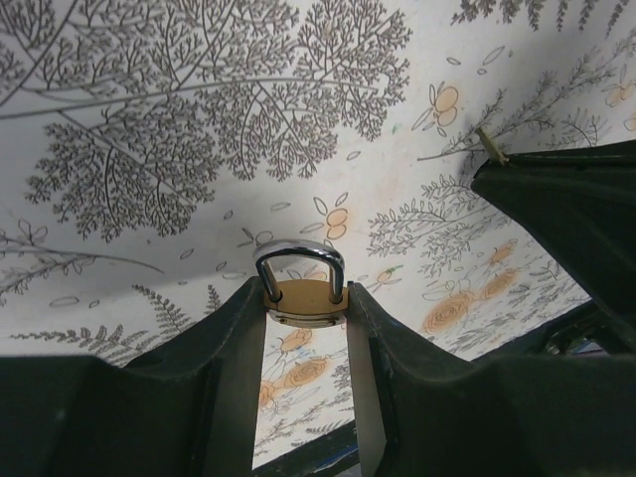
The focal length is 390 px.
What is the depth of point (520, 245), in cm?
24.7
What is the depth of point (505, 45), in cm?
13.9
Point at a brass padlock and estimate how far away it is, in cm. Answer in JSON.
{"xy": [301, 303], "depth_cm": 13.9}
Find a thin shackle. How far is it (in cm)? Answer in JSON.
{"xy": [308, 248], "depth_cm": 12.3}
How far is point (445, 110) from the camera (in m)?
0.148
